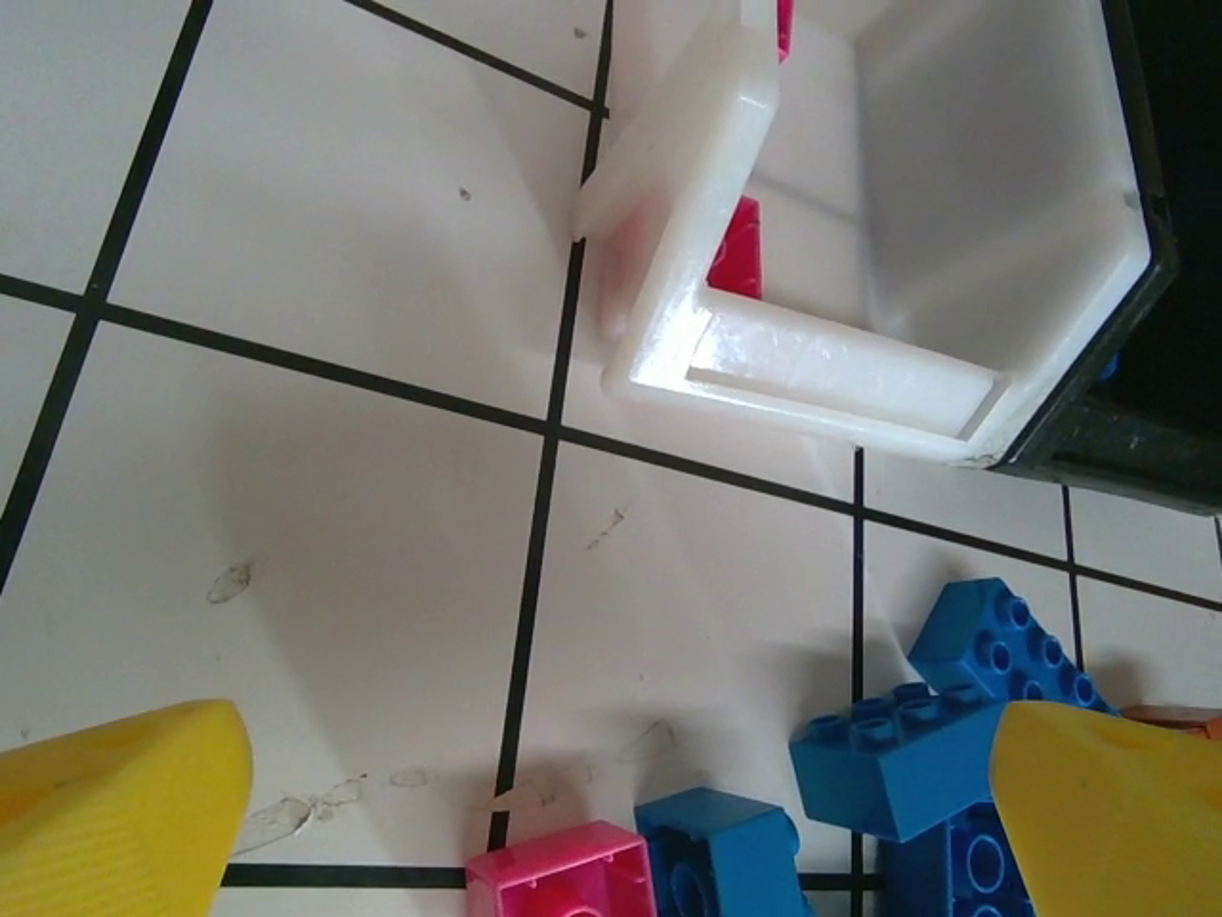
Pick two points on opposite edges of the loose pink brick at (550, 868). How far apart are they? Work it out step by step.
Actual size ≈ 3.6 cm
Edge pixels: (466, 868), (650, 868)
Size in the image = 650 − 466 = 184 px
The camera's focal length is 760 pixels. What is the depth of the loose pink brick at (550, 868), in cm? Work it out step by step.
Depth = focal length × actual size ÷ size in the image = 760 × 3.6 ÷ 184 = 14.9 cm
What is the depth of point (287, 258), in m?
0.17
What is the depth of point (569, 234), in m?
0.20
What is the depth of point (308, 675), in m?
0.15
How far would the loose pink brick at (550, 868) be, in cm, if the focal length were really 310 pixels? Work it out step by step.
Depth = focal length × actual size ÷ size in the image = 310 × 3.6 ÷ 184 = 6.1 cm
